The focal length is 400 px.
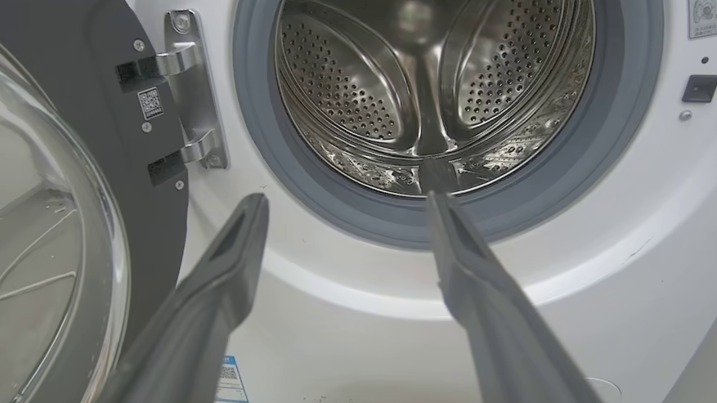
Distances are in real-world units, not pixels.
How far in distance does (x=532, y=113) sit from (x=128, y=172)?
2.077 ft

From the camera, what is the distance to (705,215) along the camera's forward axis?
34.9cm

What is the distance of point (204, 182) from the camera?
1.308 feet

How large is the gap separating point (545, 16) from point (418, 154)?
0.319 metres

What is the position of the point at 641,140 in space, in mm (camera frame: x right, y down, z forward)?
(240, -52, 339)

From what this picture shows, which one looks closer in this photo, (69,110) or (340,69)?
(69,110)

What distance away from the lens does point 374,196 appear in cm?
45.3

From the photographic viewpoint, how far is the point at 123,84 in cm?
27.6

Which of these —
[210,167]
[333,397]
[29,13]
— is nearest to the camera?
[29,13]

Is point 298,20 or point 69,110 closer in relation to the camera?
point 69,110

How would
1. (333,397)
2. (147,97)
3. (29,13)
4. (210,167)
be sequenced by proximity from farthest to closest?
(333,397), (210,167), (147,97), (29,13)

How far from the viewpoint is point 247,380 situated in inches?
21.70

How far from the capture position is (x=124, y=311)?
221 millimetres

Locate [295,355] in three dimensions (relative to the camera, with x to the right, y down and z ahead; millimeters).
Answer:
(-78, 190, 509)

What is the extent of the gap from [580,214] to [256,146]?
1.027ft

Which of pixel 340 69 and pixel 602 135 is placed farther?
pixel 340 69

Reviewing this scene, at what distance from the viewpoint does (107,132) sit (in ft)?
0.877

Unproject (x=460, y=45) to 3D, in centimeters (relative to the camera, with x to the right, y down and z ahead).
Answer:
(17.2, -26.4, 67.5)

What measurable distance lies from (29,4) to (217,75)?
14.5cm

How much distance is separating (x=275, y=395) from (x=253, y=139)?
376mm

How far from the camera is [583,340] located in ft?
1.468

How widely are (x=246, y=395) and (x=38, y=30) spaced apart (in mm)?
509

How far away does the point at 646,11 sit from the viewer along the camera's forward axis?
0.925 ft
